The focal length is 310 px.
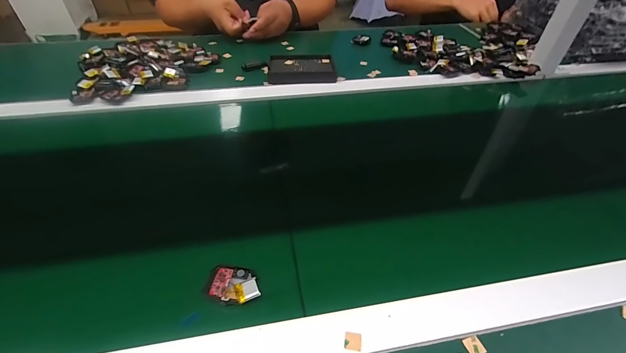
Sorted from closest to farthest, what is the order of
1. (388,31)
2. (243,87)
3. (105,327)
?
(243,87) → (105,327) → (388,31)

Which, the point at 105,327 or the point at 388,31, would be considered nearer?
the point at 105,327

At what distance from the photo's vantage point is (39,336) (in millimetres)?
575

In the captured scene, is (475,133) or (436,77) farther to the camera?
(475,133)

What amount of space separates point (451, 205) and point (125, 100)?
919 millimetres

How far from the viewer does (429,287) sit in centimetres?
67.2

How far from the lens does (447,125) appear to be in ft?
2.952

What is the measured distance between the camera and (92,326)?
0.657m

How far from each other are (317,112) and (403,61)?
0.227m

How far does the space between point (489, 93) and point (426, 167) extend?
0.327 meters

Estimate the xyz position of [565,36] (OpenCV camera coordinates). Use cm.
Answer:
(50.6, -28.1, 62.4)

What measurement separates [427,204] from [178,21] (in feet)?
3.064

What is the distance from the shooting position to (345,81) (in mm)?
629

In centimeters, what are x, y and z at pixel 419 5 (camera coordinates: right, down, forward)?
(37.9, -60.8, 110.6)

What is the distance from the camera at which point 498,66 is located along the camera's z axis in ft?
2.174

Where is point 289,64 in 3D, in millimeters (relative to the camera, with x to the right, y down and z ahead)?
(-49, -233, 647)

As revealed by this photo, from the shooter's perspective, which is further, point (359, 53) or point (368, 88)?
point (359, 53)

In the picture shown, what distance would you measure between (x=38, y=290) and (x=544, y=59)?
1115 millimetres

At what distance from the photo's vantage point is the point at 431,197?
39.50 inches

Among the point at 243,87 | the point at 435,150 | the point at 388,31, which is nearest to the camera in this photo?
the point at 243,87

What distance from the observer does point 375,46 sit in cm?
76.7

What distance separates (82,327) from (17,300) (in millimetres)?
132

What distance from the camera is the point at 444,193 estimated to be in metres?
0.988
